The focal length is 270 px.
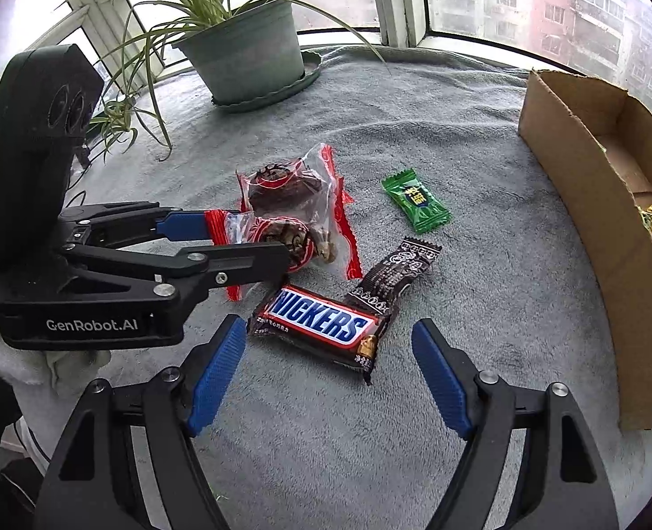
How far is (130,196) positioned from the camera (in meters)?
0.26

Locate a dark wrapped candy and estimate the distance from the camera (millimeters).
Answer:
(394, 274), 132 millimeters

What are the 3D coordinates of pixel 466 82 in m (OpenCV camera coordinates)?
(0.150, -0.192, 0.215)

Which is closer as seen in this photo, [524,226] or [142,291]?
[142,291]

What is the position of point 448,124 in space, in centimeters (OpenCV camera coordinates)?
(9.9, -11.1, 18.3)

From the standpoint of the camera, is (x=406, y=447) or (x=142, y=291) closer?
(x=142, y=291)

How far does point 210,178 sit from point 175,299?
7.30 inches

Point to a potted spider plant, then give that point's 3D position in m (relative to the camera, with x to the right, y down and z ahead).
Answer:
(244, 52), at (-0.082, -0.210, 0.203)

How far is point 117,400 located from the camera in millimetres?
59

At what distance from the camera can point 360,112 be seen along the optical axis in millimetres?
220

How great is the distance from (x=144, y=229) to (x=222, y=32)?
20.1cm

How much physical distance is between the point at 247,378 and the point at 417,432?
0.304 feet

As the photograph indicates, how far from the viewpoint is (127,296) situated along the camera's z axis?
64 millimetres

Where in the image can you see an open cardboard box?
(591, 199)

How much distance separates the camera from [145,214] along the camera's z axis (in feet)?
0.43

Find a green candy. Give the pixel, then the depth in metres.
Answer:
[418,202], 0.157 metres

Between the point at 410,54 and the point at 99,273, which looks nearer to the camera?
the point at 99,273

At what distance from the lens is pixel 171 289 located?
0.249 feet

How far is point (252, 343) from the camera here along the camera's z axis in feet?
0.48

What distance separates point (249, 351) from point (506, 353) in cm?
13.8

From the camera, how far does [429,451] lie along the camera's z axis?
10.1 cm
